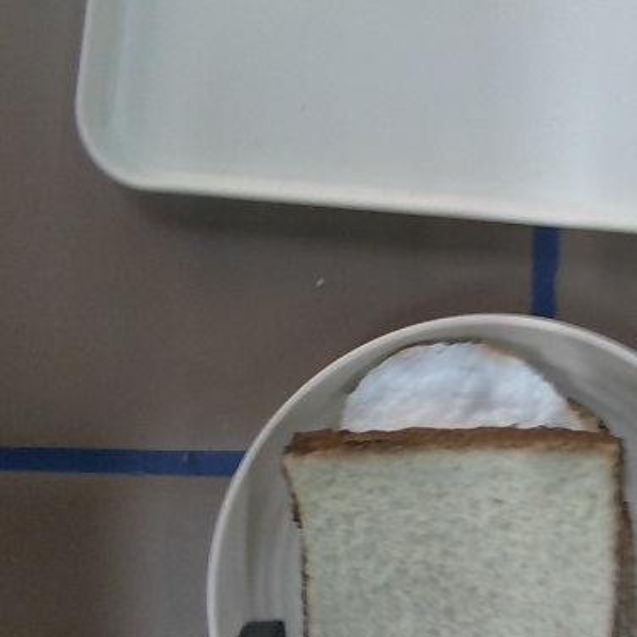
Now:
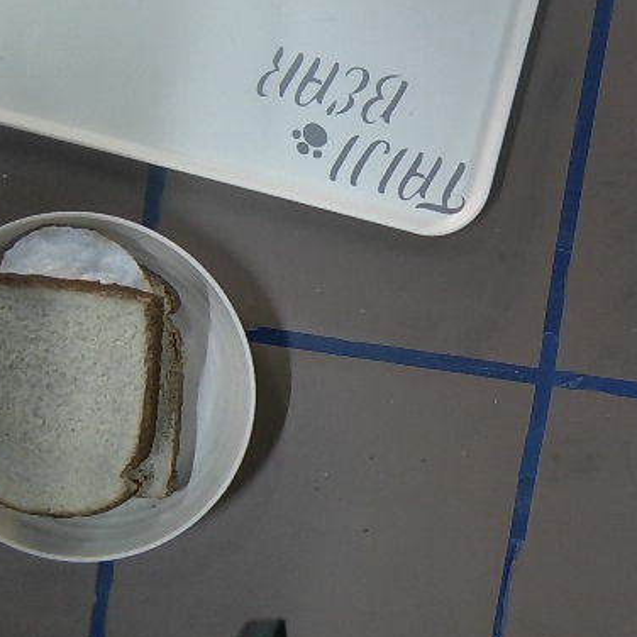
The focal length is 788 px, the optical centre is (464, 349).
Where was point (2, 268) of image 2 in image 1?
[347, 424]
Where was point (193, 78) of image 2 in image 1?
[591, 82]
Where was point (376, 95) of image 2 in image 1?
out of view
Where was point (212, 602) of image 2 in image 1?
out of view
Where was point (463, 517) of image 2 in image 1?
out of view
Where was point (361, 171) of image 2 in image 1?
out of view
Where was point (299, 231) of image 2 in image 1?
out of view
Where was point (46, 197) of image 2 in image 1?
[381, 302]
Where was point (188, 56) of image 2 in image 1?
[578, 50]
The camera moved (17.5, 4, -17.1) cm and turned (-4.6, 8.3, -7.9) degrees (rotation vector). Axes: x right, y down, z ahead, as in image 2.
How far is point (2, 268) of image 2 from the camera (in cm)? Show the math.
Same point in image 1: (347, 424)
Lens distortion: small
Corrected for the turn = (347, 424) rotated by (4.6, -8.3, 7.9) degrees = (223, 337)
Parallax in x = 223 - 2 = 221 px
Pixels from centre = 223 - 464 = -241 px
Depth = (focal length * move right - pixels from centre * move ahead) / parallax = (788 * 17.5 - (-241) * (-17.1)) / 221 = (13790 - 4121.1) / 221 = 9668.9 / 221 = 43.8 cm
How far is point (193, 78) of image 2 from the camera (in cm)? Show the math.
Same point in image 1: (591, 82)
Lens distortion: small
Corrected for the turn = (591, 82) rotated by (4.6, -8.3, 7.9) degrees = (518, 27)
Parallax in x = 518 - 193 = 325 px
Pixels from centre = 518 - 464 = 54 px
Depth = (focal length * move right - pixels from centre * move ahead) / parallax = (788 * 17.5 - 54 * (-17.1)) / 325 = (13790 - (-923.4)) / 325 = 14713.4 / 325 = 45.3 cm
